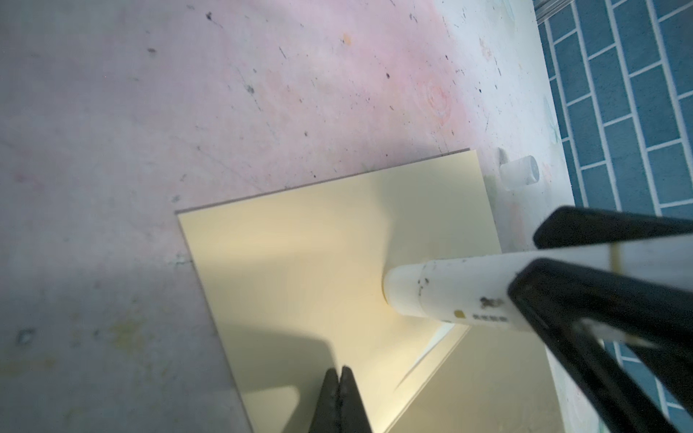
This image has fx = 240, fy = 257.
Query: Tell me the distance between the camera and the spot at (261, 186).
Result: 3.7 inches.
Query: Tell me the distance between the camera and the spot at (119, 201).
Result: 2.6 inches.
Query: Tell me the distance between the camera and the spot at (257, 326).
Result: 3.2 inches.
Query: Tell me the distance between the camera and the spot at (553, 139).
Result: 17.4 inches.
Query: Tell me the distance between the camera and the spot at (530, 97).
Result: 15.3 inches.
